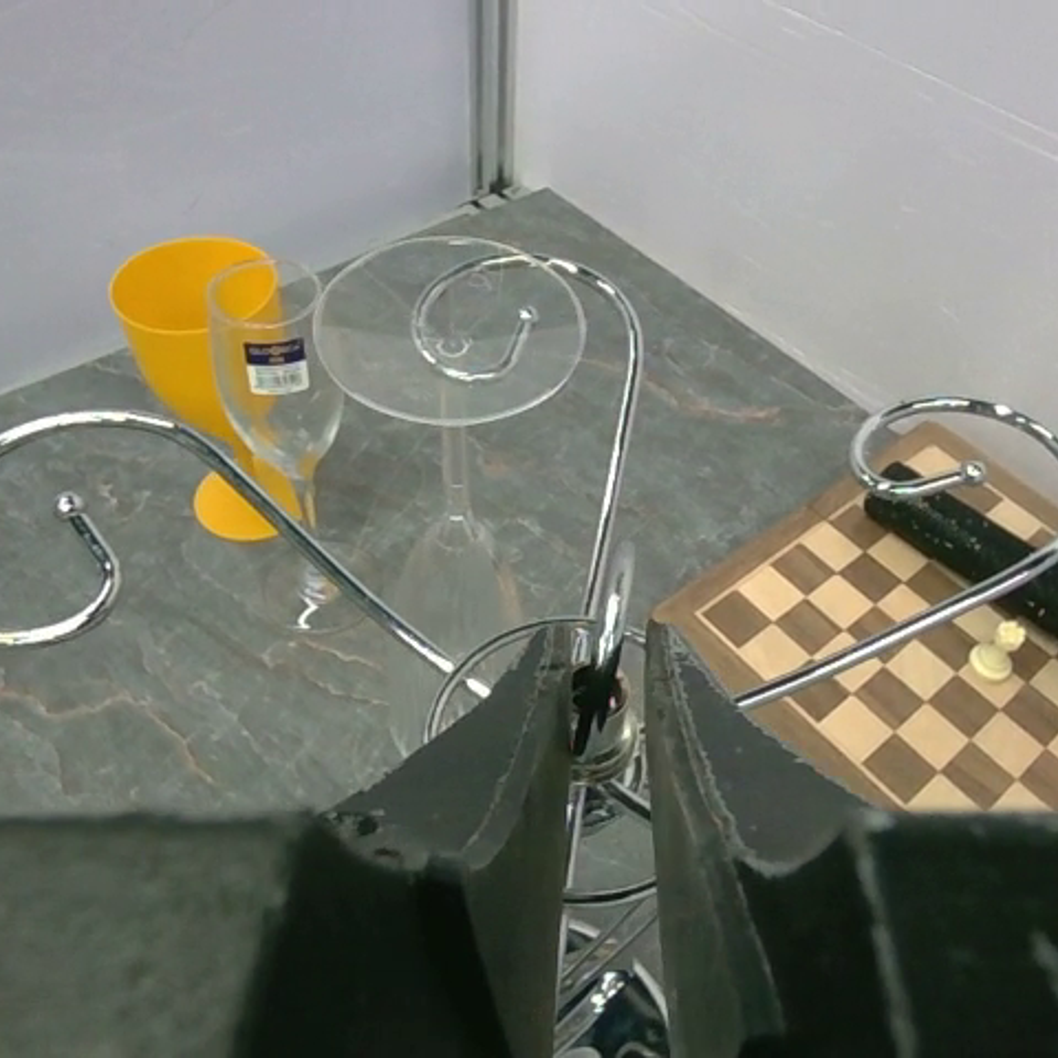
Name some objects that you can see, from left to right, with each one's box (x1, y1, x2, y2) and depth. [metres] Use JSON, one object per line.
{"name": "yellow plastic goblet", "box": [108, 236, 298, 542], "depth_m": 0.501}
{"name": "clear wine glass", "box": [207, 258, 359, 633], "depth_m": 0.422}
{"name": "white chess piece", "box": [970, 622, 1027, 683], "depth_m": 0.549}

